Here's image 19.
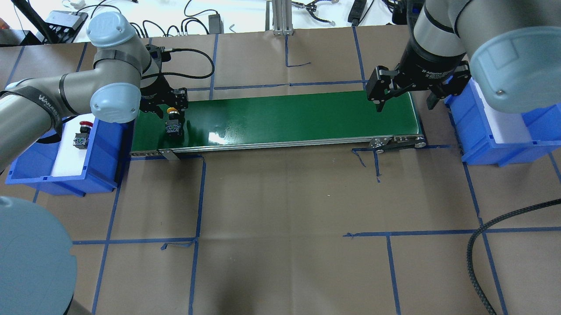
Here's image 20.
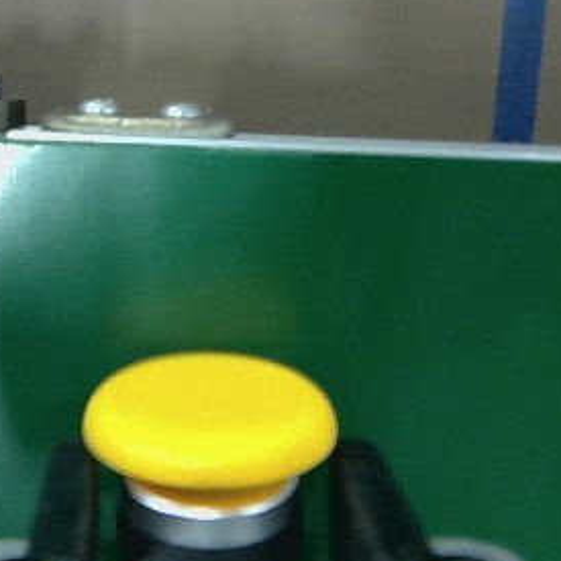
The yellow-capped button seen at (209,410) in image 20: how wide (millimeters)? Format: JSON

{"estimate_mm": 39}

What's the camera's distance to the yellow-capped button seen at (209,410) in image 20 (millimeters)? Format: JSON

{"estimate_mm": 149}

